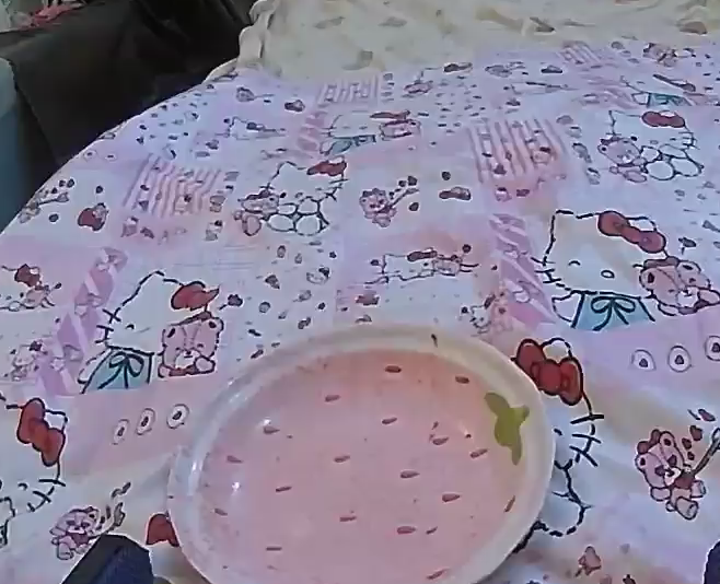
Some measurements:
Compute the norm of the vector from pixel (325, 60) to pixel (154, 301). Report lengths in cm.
63.8 cm
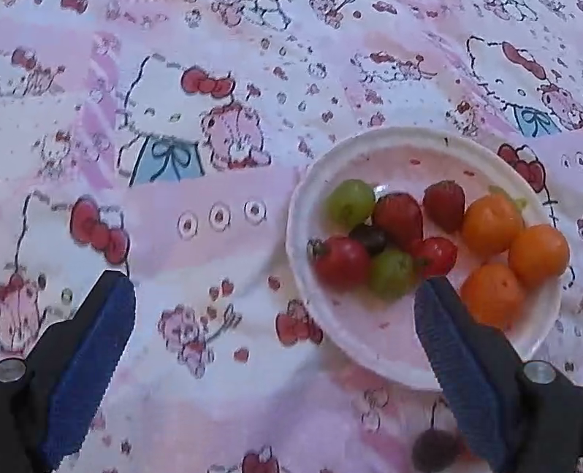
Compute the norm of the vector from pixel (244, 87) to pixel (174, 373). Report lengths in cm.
22.7 cm
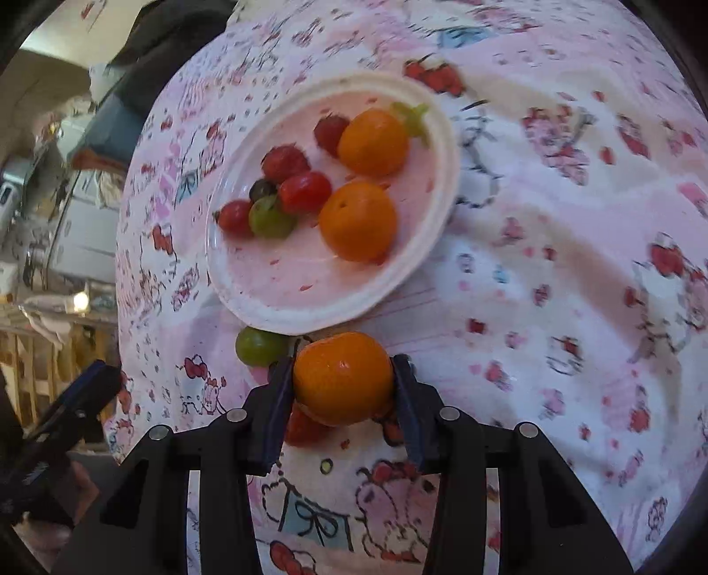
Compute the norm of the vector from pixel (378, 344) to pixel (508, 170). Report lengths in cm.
11.2 cm
